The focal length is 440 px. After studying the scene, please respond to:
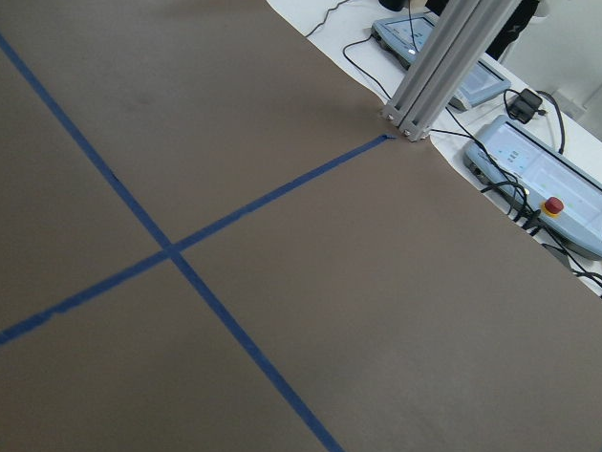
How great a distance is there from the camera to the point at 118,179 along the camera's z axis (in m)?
0.448

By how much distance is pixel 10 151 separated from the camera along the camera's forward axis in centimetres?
44.2

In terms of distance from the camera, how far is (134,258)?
0.384 metres

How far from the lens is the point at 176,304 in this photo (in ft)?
1.186

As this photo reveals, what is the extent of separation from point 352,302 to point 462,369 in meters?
0.110

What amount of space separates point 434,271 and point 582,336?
157 millimetres

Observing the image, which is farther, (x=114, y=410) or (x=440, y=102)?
(x=440, y=102)

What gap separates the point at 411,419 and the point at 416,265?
6.51 inches

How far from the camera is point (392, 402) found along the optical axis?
0.343 meters

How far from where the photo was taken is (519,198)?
735mm

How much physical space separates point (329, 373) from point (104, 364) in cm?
16.6

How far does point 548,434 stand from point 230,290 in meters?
0.285

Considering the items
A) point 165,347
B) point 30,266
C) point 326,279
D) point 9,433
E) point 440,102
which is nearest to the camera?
point 9,433

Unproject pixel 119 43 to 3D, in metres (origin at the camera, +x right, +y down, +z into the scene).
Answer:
(-0.264, -0.266, 0.643)

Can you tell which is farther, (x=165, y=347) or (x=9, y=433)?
(x=165, y=347)

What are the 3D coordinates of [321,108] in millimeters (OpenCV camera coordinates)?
(30, -172, 645)

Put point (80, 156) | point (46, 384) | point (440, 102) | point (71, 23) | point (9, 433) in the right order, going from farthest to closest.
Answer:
point (71, 23) → point (440, 102) → point (80, 156) → point (46, 384) → point (9, 433)

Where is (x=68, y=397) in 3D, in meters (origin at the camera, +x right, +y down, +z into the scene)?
(-0.154, 0.114, 0.293)

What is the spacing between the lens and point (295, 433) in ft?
1.016

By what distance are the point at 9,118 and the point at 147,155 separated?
15.1 cm

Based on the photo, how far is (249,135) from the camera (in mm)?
556

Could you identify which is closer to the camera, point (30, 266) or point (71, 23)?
point (30, 266)

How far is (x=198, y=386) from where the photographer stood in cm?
31.8
